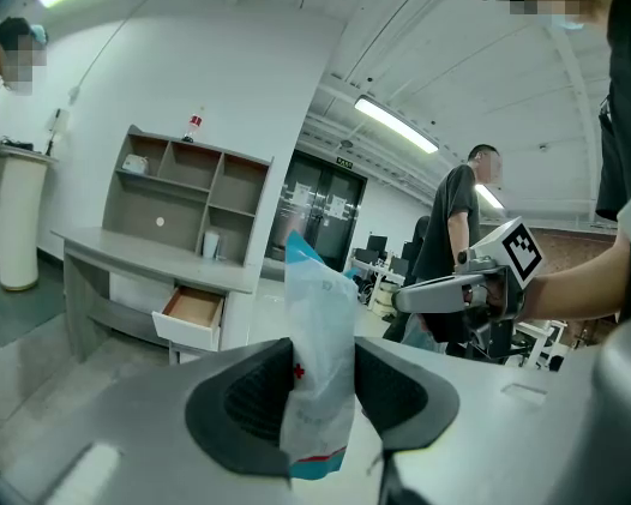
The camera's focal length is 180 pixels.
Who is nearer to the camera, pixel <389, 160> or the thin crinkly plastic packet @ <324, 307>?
The thin crinkly plastic packet @ <324, 307> is nearer.
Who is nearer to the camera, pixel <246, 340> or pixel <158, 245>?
Pixel <158, 245> is nearer.
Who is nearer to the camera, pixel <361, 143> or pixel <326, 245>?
Pixel <361, 143> is nearer.
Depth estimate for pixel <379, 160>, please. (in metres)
Close to 3.43m.
